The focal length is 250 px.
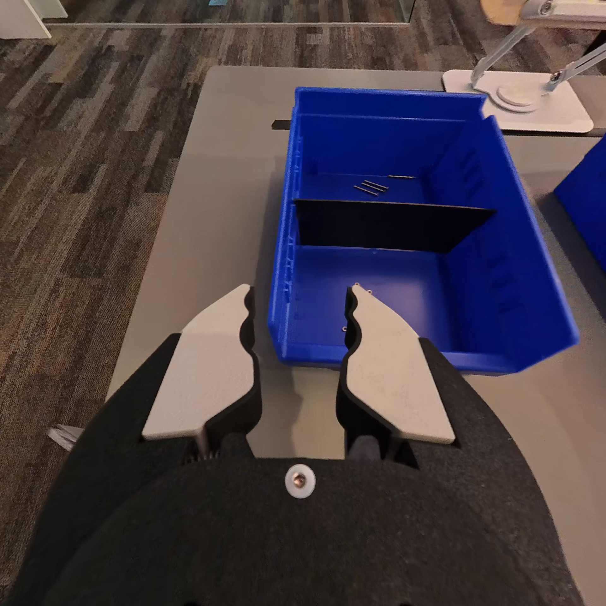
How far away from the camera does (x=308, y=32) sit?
77.85 inches

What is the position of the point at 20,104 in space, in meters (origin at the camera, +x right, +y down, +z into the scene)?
(-1.818, -1.279, 1.637)

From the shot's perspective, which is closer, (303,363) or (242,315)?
(242,315)

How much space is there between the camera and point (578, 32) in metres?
1.93

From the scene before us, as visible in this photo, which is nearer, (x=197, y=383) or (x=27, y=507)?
(x=197, y=383)

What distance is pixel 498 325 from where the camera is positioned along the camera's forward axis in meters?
0.23

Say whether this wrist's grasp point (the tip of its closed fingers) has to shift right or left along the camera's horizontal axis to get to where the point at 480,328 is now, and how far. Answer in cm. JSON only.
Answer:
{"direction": "right", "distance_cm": 17.7}

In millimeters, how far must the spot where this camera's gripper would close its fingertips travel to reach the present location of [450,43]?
2822

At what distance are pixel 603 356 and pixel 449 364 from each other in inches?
13.17

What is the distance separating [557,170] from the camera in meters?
0.38

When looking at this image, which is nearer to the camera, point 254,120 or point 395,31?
point 254,120

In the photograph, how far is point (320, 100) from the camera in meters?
0.29

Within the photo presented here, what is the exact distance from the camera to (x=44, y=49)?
6.259 feet

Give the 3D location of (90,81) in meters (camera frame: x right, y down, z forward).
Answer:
(-1.449, -1.512, 1.736)

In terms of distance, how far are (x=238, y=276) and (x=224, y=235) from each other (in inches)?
2.55

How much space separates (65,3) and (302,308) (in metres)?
3.83

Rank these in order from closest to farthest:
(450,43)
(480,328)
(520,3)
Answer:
(480,328) < (520,3) < (450,43)

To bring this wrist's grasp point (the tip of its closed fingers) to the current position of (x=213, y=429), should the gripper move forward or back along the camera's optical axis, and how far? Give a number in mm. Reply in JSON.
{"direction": "back", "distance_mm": 81}

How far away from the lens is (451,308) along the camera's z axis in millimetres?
289

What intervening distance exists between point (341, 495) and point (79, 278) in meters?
1.49

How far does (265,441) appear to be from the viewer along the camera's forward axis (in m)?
0.24

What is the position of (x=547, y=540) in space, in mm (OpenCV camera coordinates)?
(44, 43, 46)

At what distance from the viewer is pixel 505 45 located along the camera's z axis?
1.225 feet

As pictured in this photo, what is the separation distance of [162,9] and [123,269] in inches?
100.94

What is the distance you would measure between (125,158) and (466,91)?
5.525ft

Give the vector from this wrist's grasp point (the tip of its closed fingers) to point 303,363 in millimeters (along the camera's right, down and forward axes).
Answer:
(2, 60, 75)

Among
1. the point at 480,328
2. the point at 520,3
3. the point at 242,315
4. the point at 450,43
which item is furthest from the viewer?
the point at 450,43
